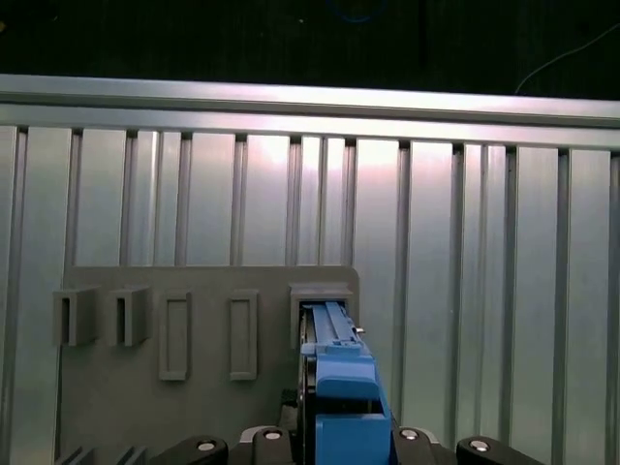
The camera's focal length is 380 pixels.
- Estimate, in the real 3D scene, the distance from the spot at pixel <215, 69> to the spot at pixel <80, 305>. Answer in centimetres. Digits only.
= 98.5
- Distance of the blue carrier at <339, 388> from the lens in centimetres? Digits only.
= 10.7
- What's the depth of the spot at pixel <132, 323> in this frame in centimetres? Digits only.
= 24.5
